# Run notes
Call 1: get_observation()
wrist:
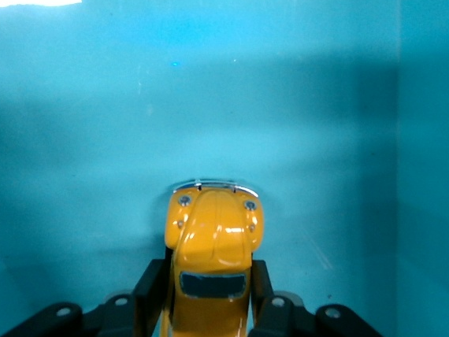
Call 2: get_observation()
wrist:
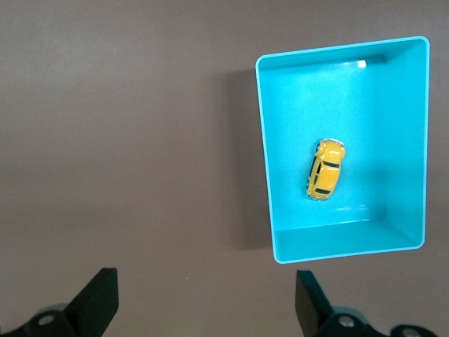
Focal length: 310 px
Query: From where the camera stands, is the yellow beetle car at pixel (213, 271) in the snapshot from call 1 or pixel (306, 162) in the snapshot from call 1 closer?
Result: the yellow beetle car at pixel (213, 271) in the snapshot from call 1
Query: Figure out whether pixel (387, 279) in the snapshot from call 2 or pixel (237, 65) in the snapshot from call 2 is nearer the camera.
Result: pixel (237, 65) in the snapshot from call 2
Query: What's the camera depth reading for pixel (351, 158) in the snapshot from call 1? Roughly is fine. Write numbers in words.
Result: sixteen centimetres
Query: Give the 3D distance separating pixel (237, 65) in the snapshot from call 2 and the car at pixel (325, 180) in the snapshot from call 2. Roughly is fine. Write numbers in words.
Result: twenty-five centimetres
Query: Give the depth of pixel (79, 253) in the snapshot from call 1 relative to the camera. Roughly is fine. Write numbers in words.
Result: seventeen centimetres
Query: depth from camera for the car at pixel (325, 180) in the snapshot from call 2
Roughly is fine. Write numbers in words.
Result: fifty-two centimetres
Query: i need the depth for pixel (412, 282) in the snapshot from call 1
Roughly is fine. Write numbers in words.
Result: eighteen centimetres
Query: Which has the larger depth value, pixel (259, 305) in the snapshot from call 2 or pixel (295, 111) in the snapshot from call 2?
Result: pixel (259, 305) in the snapshot from call 2
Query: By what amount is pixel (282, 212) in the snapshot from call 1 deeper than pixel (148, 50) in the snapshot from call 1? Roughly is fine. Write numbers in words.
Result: four centimetres
